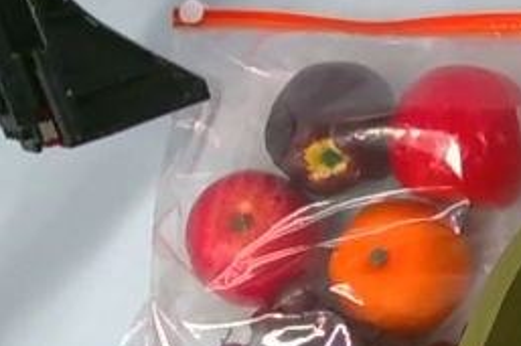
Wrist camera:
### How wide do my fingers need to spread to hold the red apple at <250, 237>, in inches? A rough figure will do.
approximately 3 inches

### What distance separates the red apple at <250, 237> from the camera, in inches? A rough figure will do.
approximately 18 inches

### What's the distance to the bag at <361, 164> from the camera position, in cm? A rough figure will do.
approximately 43 centimetres

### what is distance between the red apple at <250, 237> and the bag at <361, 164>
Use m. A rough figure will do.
approximately 0.07 metres

